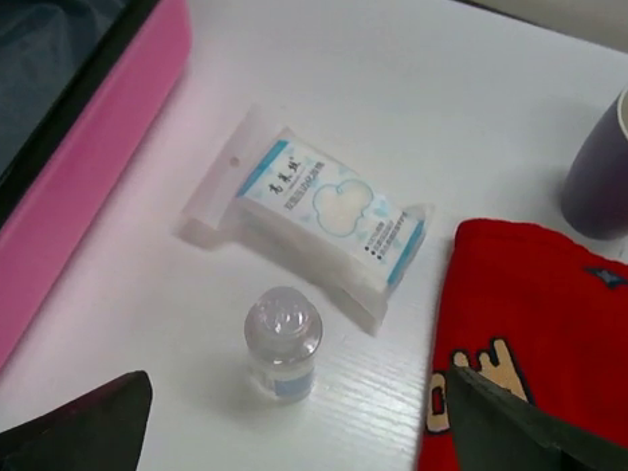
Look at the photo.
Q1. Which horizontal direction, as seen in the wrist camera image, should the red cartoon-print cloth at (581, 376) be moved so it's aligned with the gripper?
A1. Left.

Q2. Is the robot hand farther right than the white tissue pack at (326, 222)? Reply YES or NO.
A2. NO.

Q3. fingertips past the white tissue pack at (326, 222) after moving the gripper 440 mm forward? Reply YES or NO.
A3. YES.

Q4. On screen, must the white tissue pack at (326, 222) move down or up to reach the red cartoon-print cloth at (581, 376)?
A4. Down.

